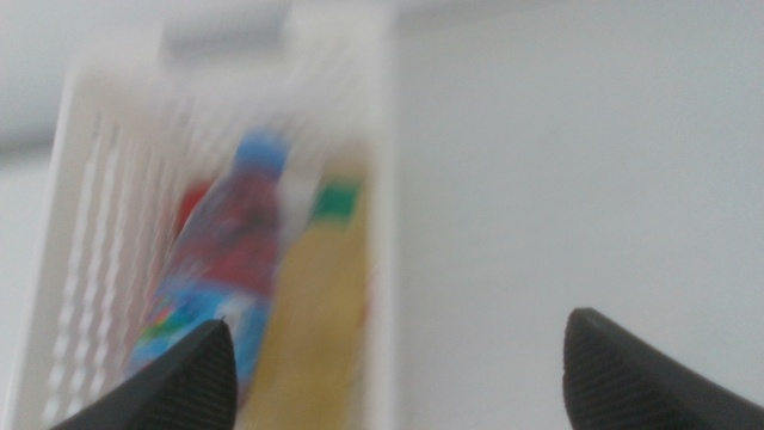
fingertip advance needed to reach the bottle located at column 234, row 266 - 17.8 cm
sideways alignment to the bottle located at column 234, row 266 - 8.9 cm to the left
